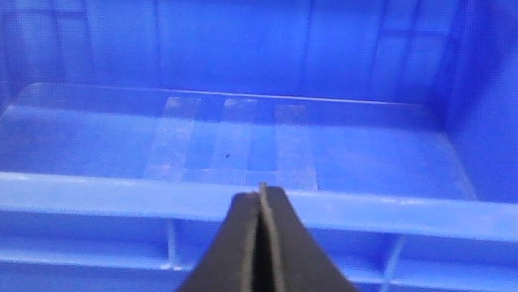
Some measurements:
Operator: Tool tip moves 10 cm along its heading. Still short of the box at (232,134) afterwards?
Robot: Yes.
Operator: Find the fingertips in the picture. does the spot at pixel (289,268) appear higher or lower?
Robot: The spot at pixel (289,268) is lower in the picture.
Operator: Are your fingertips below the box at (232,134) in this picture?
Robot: Yes.
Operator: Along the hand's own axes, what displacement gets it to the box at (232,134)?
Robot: The TCP reaches the box at (232,134) after a tool-frame translation of 0.017 m to the left, 0.105 m down and 0.272 m forward.
